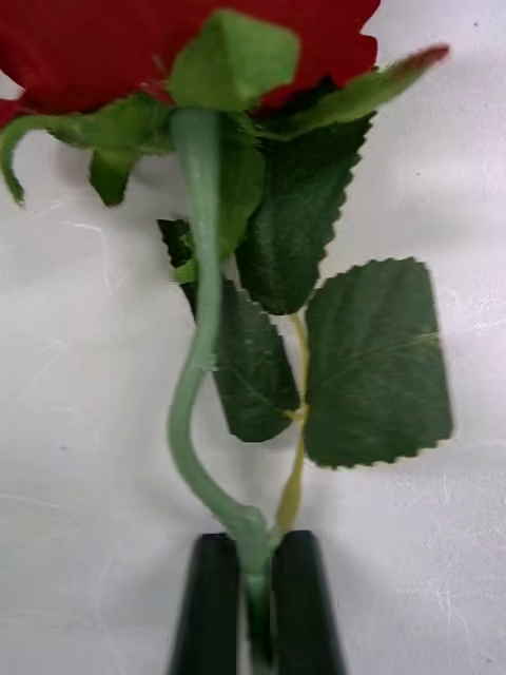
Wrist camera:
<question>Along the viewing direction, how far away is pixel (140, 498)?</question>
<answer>It's about 10.5 centimetres away.</answer>
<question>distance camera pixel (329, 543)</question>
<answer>10.1 centimetres.</answer>
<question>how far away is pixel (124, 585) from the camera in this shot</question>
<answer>Roughly 10.5 centimetres.</answer>
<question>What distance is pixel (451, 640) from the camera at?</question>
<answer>Estimated at 9.8 centimetres.</answer>
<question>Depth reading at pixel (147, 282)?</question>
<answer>Close to 10.4 centimetres.</answer>
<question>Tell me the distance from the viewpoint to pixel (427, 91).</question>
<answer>Depth: 9.7 centimetres.</answer>
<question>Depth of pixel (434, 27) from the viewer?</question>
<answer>Maybe 9.7 centimetres.</answer>
